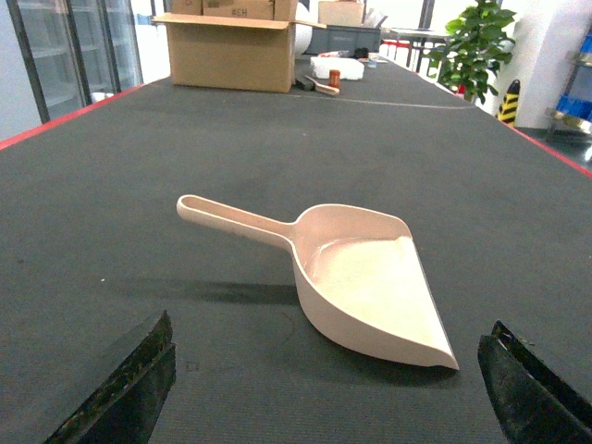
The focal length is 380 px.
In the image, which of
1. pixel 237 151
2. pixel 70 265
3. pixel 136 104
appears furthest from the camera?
pixel 136 104

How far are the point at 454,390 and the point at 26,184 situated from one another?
27.83 inches

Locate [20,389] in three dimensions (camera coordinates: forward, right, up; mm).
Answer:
(288, -223, -126)

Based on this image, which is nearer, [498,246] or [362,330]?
[362,330]

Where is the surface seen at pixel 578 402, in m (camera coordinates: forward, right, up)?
(0.070, 0.052, -0.033)

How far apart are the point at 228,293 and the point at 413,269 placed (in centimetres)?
21.9

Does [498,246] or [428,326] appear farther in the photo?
[498,246]

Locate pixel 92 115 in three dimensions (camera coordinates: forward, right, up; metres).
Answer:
(1.027, -0.596, 0.321)

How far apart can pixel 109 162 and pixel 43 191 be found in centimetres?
14.9

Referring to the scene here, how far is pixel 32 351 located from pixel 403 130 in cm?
97.1

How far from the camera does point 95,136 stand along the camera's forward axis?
0.87m

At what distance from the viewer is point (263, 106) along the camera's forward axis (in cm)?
129.2

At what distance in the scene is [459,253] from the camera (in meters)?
0.49

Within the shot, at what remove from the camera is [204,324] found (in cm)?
36.3

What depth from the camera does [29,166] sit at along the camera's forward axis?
69.0cm

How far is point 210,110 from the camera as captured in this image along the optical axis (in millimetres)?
1180

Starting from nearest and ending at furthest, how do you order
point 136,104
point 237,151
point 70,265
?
point 70,265 < point 237,151 < point 136,104

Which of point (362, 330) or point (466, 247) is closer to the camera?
point (362, 330)

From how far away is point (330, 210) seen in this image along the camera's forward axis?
1.536 feet

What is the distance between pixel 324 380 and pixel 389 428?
0.207 ft

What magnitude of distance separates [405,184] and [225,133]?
20.07 inches

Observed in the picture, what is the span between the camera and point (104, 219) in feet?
1.73

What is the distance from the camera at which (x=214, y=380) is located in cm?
30.7
